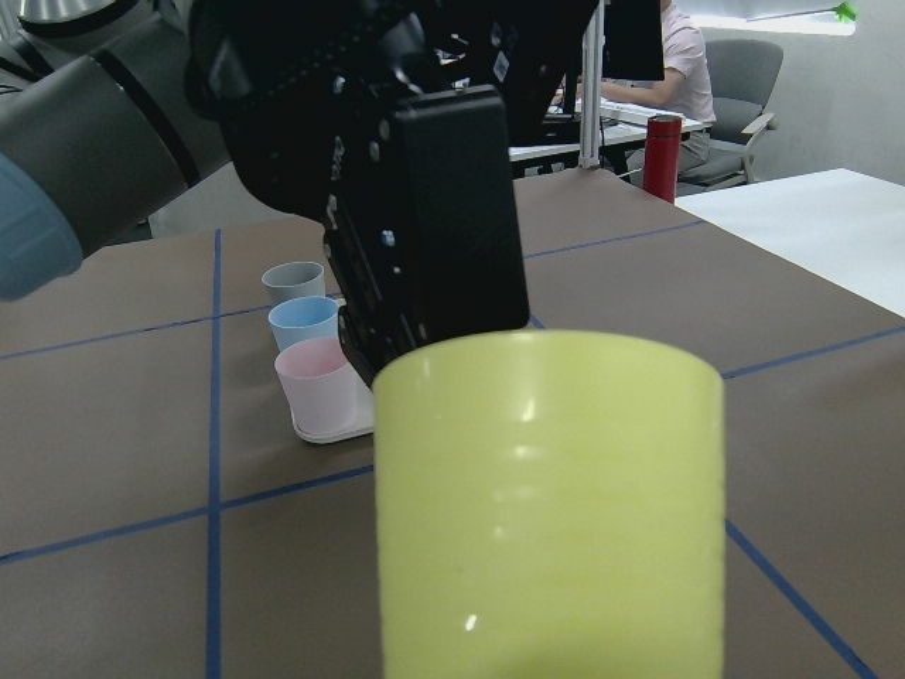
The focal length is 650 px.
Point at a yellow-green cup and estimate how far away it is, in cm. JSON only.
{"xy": [547, 463], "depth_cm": 11.1}
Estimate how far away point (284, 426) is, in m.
0.686
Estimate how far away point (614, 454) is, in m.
0.112
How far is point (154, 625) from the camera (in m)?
0.482
